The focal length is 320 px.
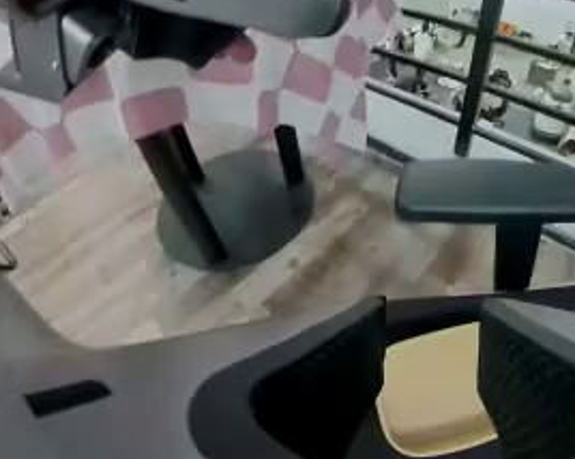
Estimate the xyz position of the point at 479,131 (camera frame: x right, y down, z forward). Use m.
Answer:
(0.666, -0.335, 0.984)

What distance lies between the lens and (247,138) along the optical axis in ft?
5.160

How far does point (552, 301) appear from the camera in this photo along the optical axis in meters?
0.359

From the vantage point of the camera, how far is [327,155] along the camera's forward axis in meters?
1.389

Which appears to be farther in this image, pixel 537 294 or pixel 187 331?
pixel 187 331

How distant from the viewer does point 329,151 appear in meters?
1.403

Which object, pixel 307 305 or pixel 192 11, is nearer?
pixel 192 11

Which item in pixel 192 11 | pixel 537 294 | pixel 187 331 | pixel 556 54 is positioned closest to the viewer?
pixel 192 11

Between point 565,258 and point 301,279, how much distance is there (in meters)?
0.857

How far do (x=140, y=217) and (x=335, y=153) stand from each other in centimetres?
83.0

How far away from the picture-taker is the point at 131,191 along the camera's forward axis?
4.892ft

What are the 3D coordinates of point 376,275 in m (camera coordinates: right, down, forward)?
(0.259, 0.146, 0.988)

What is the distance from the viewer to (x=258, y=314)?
102.0 centimetres

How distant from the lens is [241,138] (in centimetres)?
158.2

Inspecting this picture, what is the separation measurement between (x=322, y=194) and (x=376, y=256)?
13.66 inches

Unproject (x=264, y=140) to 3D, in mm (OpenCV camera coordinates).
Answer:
(-115, -402, 1536)

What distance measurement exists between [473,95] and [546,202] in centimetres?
82.0

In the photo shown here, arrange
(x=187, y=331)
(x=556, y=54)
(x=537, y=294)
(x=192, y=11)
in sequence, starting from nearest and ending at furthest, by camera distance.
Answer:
(x=192, y=11) < (x=537, y=294) < (x=556, y=54) < (x=187, y=331)

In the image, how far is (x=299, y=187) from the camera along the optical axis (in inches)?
50.99

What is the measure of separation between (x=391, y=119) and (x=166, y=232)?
100.9 centimetres

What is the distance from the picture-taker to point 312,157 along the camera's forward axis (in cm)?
139.7

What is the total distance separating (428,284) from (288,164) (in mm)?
660
